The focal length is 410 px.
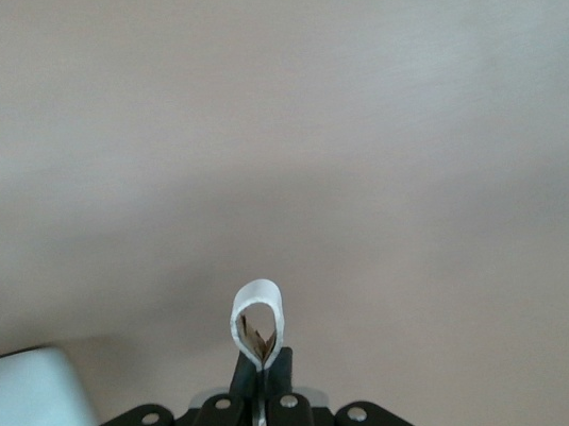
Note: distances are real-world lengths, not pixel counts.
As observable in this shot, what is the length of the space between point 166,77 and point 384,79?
0.520ft

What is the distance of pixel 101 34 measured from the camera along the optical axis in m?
0.303

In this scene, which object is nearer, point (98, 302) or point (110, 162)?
point (110, 162)

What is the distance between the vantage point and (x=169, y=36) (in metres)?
0.299

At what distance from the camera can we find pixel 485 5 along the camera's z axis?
275 millimetres

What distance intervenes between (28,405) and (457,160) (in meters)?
0.362

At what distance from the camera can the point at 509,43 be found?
278 mm

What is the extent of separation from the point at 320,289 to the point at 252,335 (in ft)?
0.577

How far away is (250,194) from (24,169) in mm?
181

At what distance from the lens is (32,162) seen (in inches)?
12.83

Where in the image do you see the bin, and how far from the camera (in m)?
(10, 409), 0.287 m

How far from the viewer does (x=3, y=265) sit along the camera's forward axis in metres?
0.344

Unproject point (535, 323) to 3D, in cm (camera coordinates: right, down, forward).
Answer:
(19.7, 8.7, 31.4)

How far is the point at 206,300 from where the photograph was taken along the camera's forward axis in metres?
0.337

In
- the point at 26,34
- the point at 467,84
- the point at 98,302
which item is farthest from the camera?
the point at 98,302

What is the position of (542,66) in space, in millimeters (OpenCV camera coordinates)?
(178, -101, 279)

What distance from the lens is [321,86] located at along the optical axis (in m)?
0.297

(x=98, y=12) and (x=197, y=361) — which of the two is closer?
(x=98, y=12)
